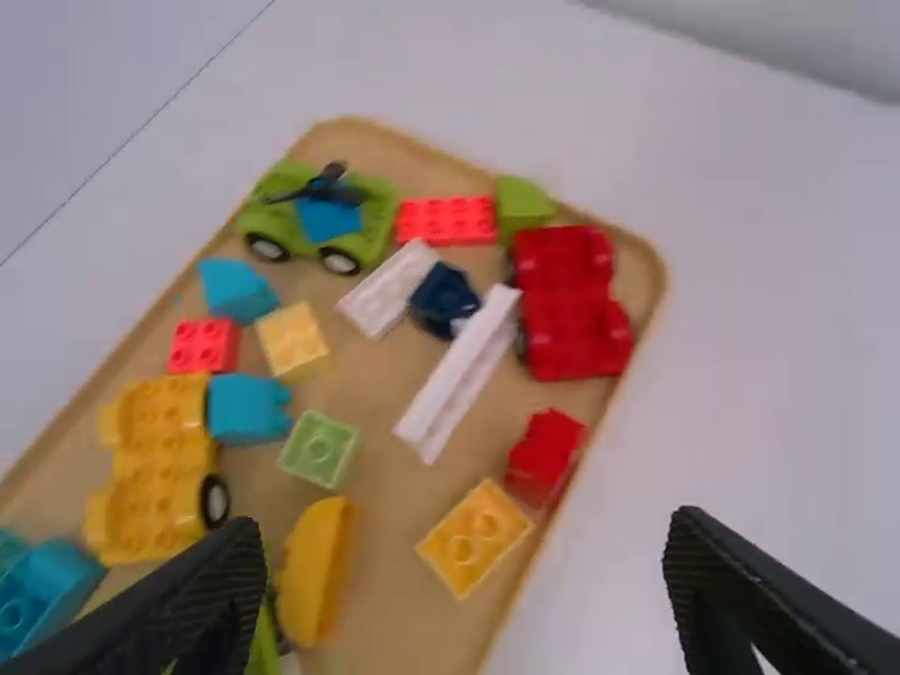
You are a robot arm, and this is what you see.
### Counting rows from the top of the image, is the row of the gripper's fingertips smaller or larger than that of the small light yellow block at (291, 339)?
larger

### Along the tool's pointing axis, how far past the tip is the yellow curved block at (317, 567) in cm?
11.0

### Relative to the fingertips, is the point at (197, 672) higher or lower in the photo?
lower

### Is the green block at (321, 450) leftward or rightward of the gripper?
left

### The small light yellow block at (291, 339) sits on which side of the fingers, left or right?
left

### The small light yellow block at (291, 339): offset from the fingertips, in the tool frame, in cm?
left by 9.8, down by 6.4, forward by 21.3

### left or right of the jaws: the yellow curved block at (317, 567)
left

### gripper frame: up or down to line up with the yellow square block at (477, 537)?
down

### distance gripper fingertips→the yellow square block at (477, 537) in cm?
17.8

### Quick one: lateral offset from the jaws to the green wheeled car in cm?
left by 5.7

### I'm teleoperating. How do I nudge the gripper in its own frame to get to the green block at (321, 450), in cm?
left by 7.4, down by 10.4, forward by 16.3

